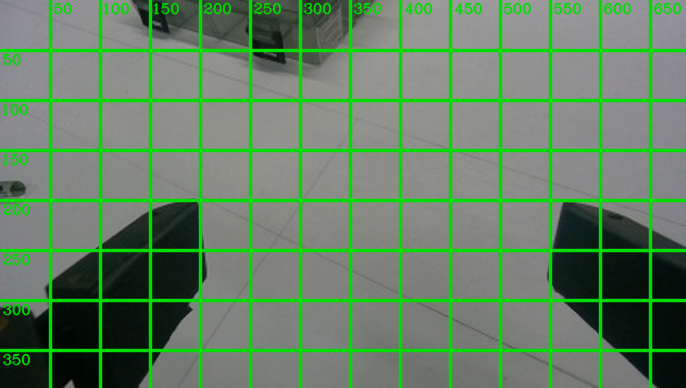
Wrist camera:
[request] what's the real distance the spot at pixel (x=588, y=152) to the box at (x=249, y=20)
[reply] About 23.2 cm
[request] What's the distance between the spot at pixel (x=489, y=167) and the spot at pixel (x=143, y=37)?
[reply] About 29.9 cm
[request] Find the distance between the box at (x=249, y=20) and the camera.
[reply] About 24.2 cm
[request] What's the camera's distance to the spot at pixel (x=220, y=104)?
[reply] About 24.8 cm
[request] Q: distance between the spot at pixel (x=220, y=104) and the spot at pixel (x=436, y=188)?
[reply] About 15.9 cm
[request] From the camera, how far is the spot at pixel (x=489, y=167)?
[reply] About 20.3 cm
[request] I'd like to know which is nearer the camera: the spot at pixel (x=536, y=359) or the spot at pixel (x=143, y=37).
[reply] The spot at pixel (x=536, y=359)
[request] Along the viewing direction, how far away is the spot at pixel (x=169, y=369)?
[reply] About 15.8 cm
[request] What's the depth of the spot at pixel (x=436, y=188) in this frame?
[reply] About 19.9 cm
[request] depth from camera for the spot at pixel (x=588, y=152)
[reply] About 20.4 cm
